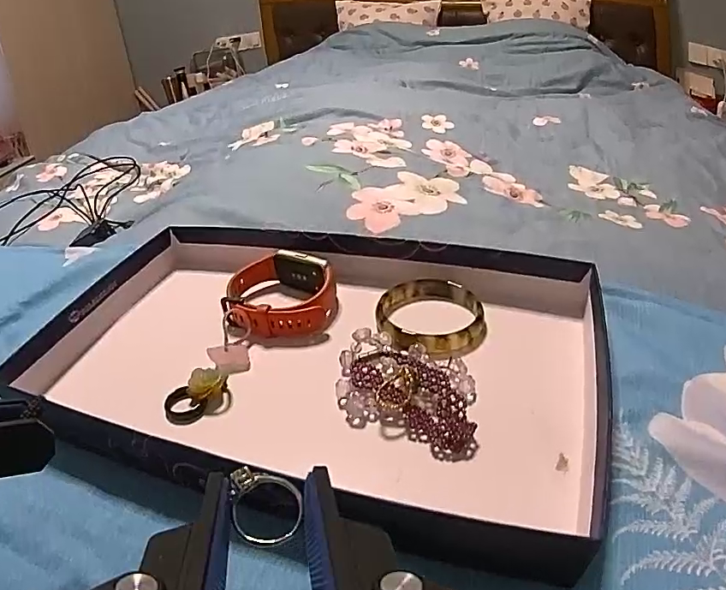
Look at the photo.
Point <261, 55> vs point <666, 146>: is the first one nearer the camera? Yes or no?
No
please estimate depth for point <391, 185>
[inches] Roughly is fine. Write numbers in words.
Twenty-four inches
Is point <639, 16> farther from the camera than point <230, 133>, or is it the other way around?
Point <639, 16>
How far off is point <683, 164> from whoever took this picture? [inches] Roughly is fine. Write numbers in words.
Thirty-three inches
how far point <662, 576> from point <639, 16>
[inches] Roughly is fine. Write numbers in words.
Eighty-seven inches
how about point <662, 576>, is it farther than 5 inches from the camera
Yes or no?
Yes
